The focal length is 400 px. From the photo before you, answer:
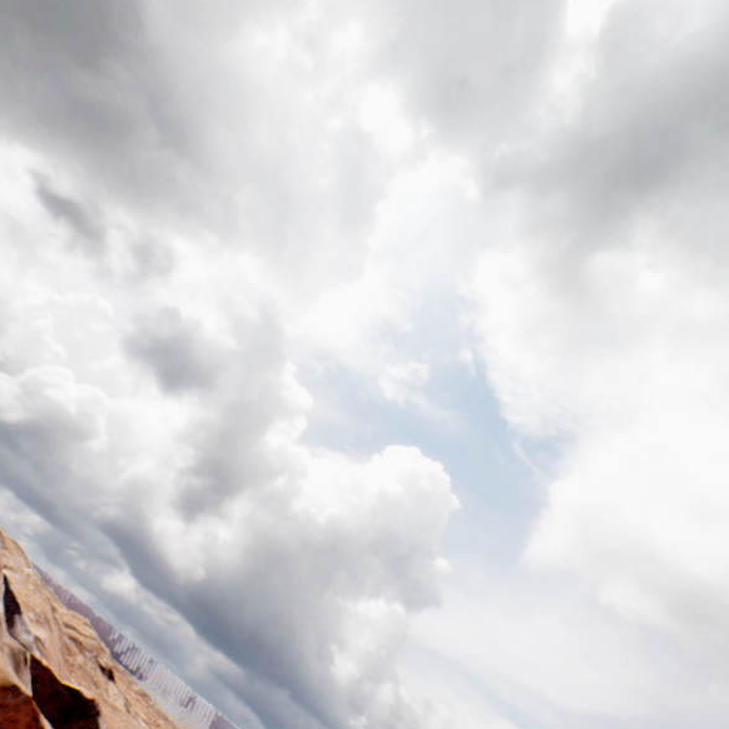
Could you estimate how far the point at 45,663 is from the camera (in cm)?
2421

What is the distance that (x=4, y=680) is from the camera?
329 inches

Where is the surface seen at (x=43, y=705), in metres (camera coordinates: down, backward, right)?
(21.03, -23.72, -19.79)

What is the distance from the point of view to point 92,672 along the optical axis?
1307 inches

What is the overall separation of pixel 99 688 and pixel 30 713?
34.0 metres

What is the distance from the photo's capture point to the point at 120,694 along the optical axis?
35.7 meters

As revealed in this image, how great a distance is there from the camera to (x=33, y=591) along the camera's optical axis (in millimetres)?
28890

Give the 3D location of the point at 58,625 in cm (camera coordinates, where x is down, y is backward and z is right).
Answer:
(2120, -3139, -2482)

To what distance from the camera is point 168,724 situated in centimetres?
5178

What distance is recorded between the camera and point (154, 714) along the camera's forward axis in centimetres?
5132

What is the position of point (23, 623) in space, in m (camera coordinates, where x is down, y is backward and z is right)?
(17.00, -25.38, -22.40)

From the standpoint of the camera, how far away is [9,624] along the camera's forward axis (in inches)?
980

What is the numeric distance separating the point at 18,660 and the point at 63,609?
78.2ft

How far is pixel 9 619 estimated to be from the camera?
2513 centimetres
